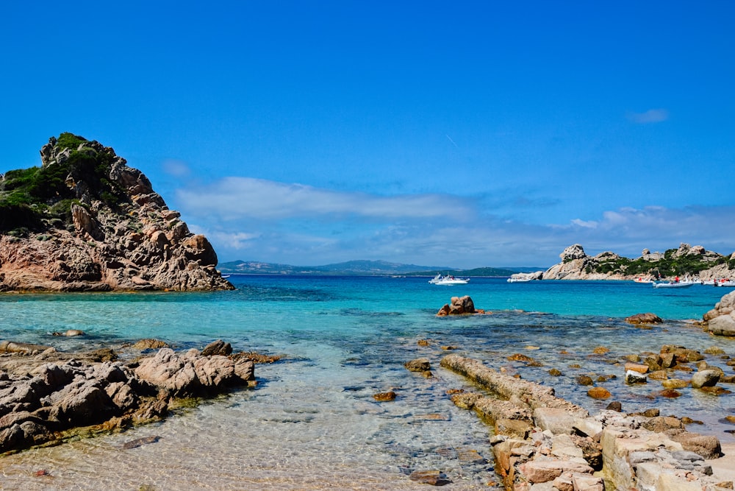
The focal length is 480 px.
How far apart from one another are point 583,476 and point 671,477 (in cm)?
118

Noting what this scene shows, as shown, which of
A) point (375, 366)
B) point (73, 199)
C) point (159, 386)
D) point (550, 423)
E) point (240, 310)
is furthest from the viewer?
point (73, 199)

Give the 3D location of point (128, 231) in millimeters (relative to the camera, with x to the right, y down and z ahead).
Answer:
(-33140, -1940, 67000)

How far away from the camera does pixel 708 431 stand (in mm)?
10219

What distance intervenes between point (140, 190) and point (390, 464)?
7717 centimetres

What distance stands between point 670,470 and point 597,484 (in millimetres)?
947

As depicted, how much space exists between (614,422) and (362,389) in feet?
23.2

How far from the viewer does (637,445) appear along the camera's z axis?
742 cm

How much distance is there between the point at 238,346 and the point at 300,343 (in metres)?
2.90

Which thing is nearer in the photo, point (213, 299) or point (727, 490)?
point (727, 490)

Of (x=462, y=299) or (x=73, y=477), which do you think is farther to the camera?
(x=462, y=299)

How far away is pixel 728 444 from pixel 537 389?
4.22 m

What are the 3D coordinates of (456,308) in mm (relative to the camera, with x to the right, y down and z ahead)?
(7460, 5280, 40281)

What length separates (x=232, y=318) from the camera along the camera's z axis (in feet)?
112

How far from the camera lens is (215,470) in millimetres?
8320

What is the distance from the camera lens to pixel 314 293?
73812mm

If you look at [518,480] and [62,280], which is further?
[62,280]

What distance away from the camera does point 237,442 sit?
31.7ft

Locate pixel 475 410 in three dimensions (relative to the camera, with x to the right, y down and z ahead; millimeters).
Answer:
(2667, 4079, 11945)

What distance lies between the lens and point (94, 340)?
896 inches

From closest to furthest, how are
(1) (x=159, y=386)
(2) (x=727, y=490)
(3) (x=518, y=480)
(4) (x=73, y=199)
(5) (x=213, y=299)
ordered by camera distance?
1. (2) (x=727, y=490)
2. (3) (x=518, y=480)
3. (1) (x=159, y=386)
4. (5) (x=213, y=299)
5. (4) (x=73, y=199)

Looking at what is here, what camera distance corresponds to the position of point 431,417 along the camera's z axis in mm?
11367

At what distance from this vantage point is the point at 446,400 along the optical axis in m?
12.8
